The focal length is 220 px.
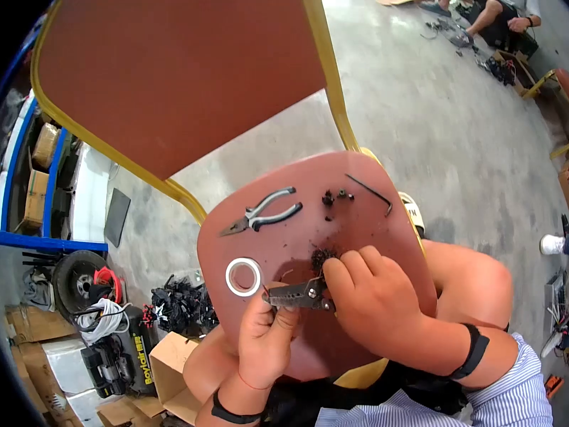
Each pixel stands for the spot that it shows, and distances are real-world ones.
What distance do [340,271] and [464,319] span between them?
0.218m

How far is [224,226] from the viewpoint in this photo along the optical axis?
383 millimetres

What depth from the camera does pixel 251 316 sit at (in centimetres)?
21.7

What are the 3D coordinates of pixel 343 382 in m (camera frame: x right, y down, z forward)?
(0.149, 0.464, 0.448)

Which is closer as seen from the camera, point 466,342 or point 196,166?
point 466,342

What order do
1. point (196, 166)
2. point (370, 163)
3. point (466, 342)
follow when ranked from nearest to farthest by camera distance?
point (466, 342), point (370, 163), point (196, 166)

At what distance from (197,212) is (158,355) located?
0.595 m

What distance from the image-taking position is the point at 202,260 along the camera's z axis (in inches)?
15.66

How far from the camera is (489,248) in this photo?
589mm

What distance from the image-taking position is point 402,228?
31.0cm

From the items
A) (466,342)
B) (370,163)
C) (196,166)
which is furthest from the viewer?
(196,166)

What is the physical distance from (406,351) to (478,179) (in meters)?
0.867

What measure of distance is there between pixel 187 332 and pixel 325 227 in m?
0.874

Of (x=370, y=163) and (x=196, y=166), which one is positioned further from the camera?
(x=196, y=166)

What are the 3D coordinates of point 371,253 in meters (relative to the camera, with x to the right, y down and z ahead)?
(0.091, 0.042, 0.213)

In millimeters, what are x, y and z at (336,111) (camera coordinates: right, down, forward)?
(95, -195, 377)

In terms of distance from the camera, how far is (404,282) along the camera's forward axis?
0.192 m

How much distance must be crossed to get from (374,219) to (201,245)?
0.320 meters

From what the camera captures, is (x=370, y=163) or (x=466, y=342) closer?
(x=466, y=342)

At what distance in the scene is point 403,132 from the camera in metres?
0.754

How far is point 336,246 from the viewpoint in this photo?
33.5cm

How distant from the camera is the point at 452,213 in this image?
2.154 feet

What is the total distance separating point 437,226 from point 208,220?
76.5 cm
